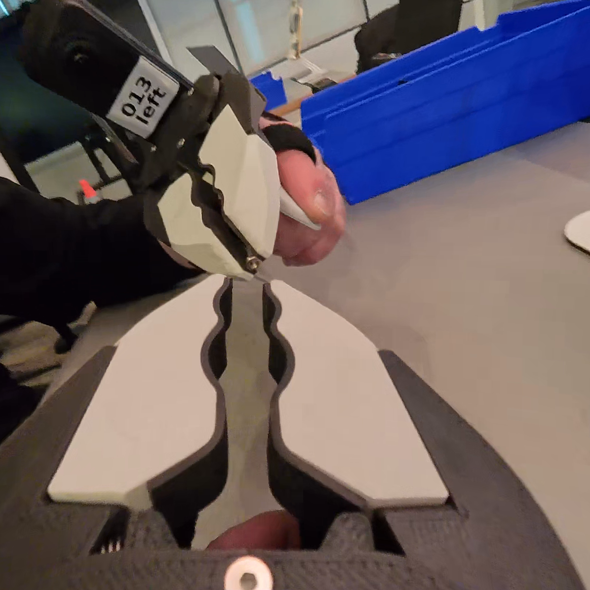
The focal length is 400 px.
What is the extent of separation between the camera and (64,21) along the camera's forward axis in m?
0.18

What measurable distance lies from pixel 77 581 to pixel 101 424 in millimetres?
29

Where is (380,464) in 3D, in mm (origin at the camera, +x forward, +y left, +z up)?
(71, -14, -30)

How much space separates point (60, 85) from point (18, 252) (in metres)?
0.23

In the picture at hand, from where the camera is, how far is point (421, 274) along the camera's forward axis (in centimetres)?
31.3

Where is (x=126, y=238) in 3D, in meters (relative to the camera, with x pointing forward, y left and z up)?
(0.392, 0.175, 0.058)

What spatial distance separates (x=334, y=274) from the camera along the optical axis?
0.35 metres

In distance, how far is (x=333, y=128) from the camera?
413 mm

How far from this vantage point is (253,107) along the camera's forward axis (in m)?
0.18

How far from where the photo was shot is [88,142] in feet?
11.83

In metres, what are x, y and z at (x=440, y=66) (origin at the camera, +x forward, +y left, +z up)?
(0.583, -0.194, 0.312)

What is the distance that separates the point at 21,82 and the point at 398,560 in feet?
14.28

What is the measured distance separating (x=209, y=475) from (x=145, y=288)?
15.65 inches

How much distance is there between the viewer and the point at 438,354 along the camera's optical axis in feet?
0.79

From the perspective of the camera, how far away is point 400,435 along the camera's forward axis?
0.252 ft

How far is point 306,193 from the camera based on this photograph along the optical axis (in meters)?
0.19
